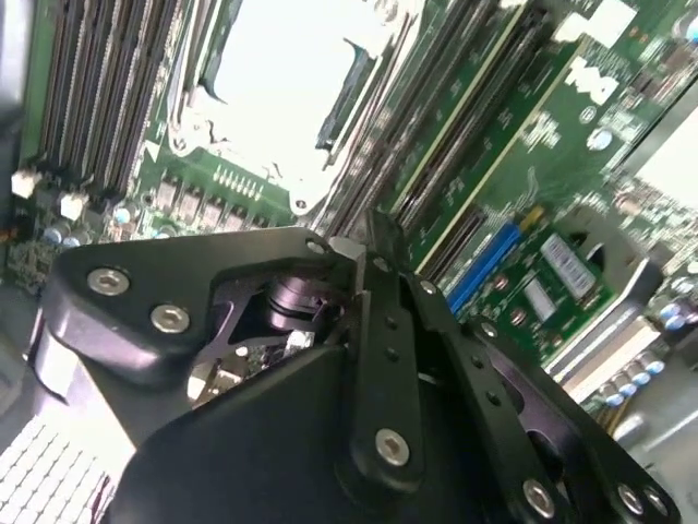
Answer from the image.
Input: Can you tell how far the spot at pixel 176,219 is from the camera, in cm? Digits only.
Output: 19.8
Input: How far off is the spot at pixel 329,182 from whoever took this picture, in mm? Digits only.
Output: 184
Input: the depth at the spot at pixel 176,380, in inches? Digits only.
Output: 2.7
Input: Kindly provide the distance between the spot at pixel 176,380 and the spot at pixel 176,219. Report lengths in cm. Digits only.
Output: 14.3
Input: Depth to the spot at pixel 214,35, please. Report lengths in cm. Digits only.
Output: 15.4
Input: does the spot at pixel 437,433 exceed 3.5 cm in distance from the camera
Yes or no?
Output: yes
